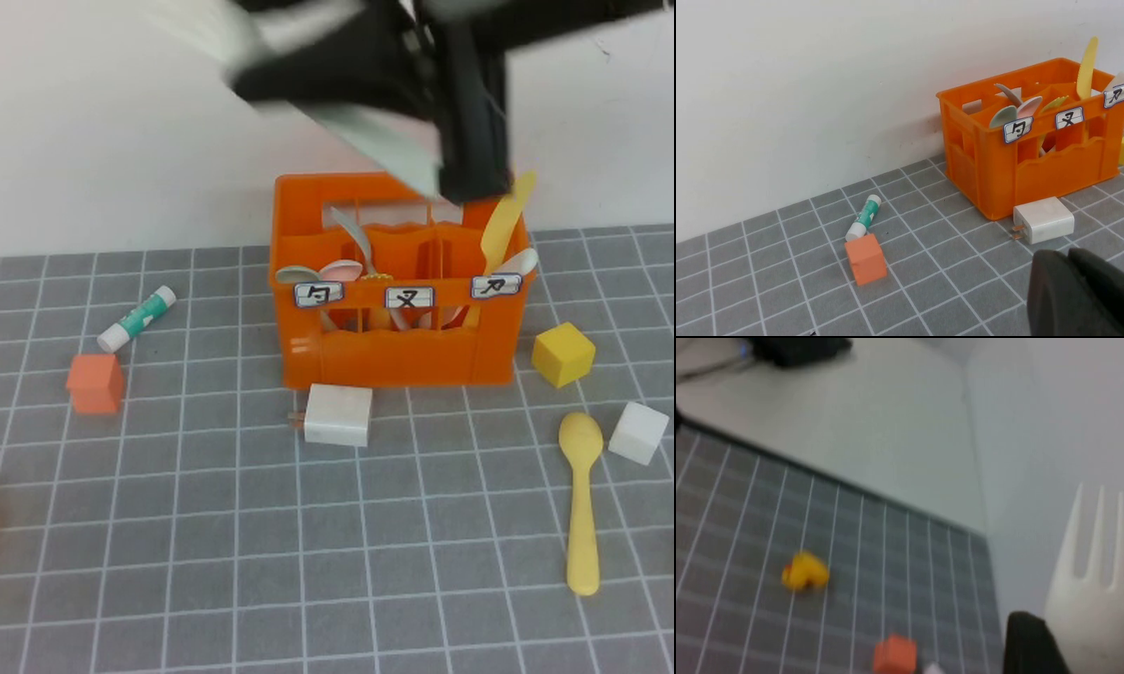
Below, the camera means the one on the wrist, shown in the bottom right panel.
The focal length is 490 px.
Q1. Would you say the spot at [942, 637] is behind the spot at [862, 464], depth-wise, from the camera's view? Answer in JSON.
A1. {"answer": false}

Q2. Depth reading at the spot at [956, 594]? [mm] Answer in JSON.
A2. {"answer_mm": 685}

Q3. Depth reading at the spot at [719, 524]? [mm] Answer in JSON.
A3. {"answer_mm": 565}

Q4. Identify whichever of the spot at [891, 454] and the spot at [726, 470] lies farther from the camera. Answer in JSON.
A4. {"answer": "spot at [891, 454]"}

Q5. Say the depth of the spot at [777, 663]. [mm] Answer in JSON.
A5. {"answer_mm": 493}

